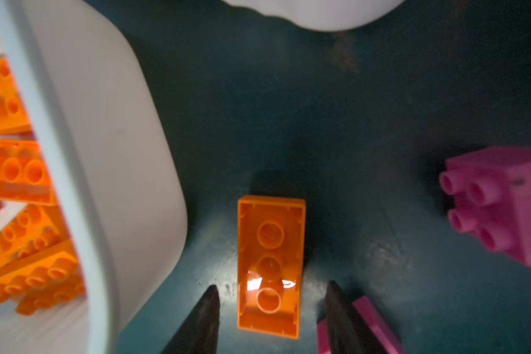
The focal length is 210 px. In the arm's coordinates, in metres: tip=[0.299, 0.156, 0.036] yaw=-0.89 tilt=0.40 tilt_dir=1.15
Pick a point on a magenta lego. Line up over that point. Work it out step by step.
Magenta lego: pixel (513, 209)
Spot straight below the gripper: (270, 279)
Error right in the image ≈ 0.084 m
Error up in the image ≈ 0.042 m
Image right, in the arm's axes = (cos(yaw), sin(yaw)) = (cos(-0.89), sin(-0.89)) = (0.629, -0.777)
Image up, in the arm's axes = (-sin(yaw), cos(yaw)) = (0.777, 0.629)
Move = error right * image right + error up * image up = 0.084 * (0.629, -0.777) + 0.042 * (0.777, 0.629) = (0.085, -0.039) m
New position = tip + move = (0.299, 0.156) + (0.085, -0.039) = (0.384, 0.117) m
Distance to move = sqrt(0.085^2 + (-0.039)^2) = 0.094 m
Lined up before the move (within 0.02 m)? 0.094 >= 0.02, so no
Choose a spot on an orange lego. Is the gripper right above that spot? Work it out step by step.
Orange lego: pixel (270, 261)
Spot straight below the gripper: (270, 279)
Error right in the image ≈ 0.001 m
Error up in the image ≈ 0.009 m
Image right, in the arm's axes = (cos(yaw), sin(yaw)) = (cos(-0.89), sin(-0.89)) = (0.629, -0.777)
Image up, in the arm's axes = (-sin(yaw), cos(yaw)) = (0.777, 0.629)
Move = error right * image right + error up * image up = 0.001 * (0.629, -0.777) + 0.009 * (0.777, 0.629) = (0.008, 0.005) m
New position = tip + move = (0.299, 0.156) + (0.008, 0.005) = (0.307, 0.161) m
Distance to move = sqrt(0.008^2 + 0.005^2) = 0.009 m
Lined up (within 0.02 m)? 0.009 < 0.02, so yes
